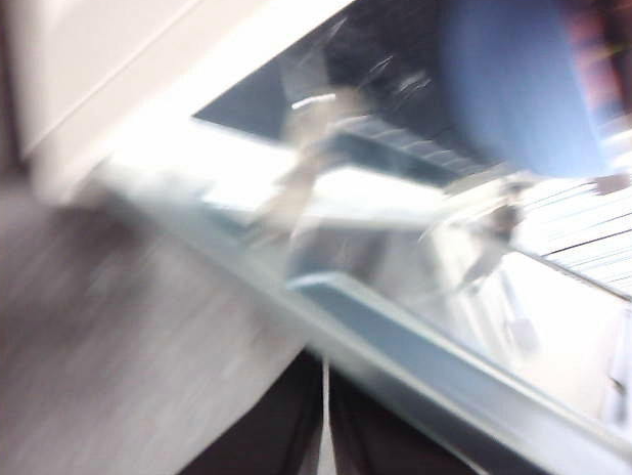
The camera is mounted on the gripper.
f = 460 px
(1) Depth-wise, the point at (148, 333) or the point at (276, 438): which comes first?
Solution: The point at (276, 438).
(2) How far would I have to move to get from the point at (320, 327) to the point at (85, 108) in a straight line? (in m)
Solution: 0.092 metres.
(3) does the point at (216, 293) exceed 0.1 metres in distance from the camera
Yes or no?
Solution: Yes.
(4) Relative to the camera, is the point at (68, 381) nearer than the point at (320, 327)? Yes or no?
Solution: No.
